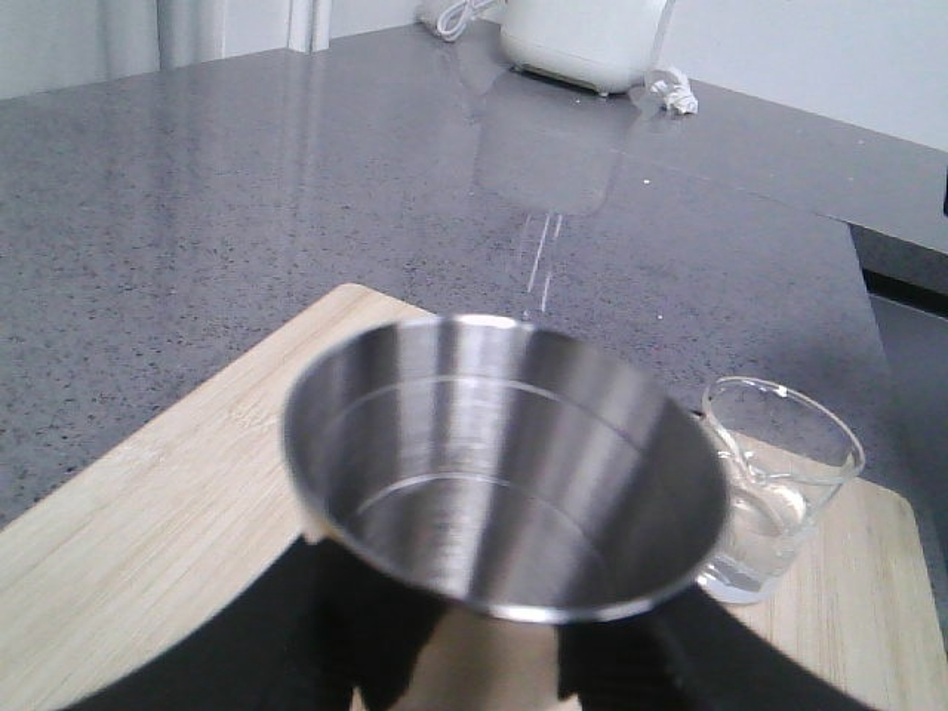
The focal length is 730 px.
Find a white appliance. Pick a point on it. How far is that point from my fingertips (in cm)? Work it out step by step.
Where the fingertips would meet: at (472, 533), depth ~ 11.6 cm
White appliance: at (597, 45), depth ~ 93.5 cm
Forward = object depth - fingertip depth = 93.5 - 11.6 = 81.9 cm
Right of the fingertips ~ 15.7 cm
Down from the fingertips ~ -39.0 cm
Total distance = sqrt(forward**2 + right**2 + down**2) = sqrt(81.9**2 + 15.7**2 + (-39.0)**2) = 92.1 cm
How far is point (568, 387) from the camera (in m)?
0.10
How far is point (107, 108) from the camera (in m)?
0.55
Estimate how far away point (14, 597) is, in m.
0.19
